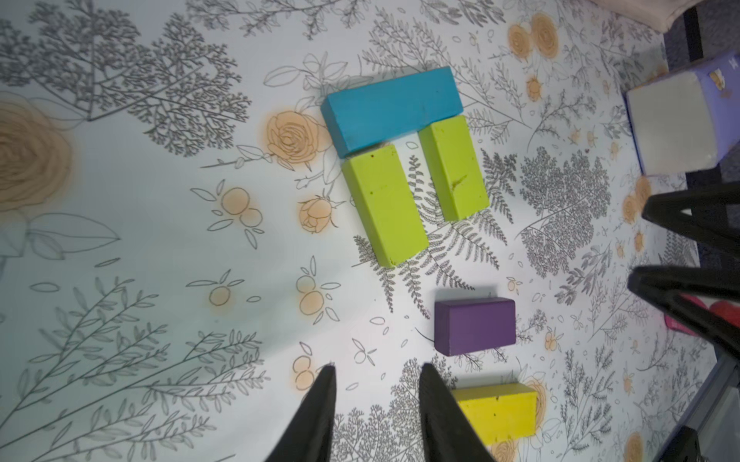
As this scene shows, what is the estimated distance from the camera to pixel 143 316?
10.8 centimetres

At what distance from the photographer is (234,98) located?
12.7cm

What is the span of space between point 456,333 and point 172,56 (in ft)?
0.655

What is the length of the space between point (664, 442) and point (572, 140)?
1.154ft

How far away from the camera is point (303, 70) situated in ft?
0.465

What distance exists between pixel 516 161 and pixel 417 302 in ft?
0.458

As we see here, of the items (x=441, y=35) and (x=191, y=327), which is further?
(x=441, y=35)

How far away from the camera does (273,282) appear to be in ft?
0.428

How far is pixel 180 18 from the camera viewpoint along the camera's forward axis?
0.119 metres

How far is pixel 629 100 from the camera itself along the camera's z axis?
0.970ft

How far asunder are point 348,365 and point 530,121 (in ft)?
0.761

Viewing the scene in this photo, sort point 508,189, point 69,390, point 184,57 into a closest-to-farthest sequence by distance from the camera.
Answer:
point 69,390 < point 184,57 < point 508,189

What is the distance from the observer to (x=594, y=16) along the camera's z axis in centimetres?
27.8

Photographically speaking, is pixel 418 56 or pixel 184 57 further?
pixel 418 56

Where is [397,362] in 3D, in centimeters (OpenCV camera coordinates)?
(1.4, 7.6, 15.9)

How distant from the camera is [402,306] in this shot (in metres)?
0.162

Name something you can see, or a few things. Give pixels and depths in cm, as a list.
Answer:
- desk [120, 240]: 10.6 cm

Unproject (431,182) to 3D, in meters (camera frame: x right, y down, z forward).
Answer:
(0.039, -0.030, 0.176)
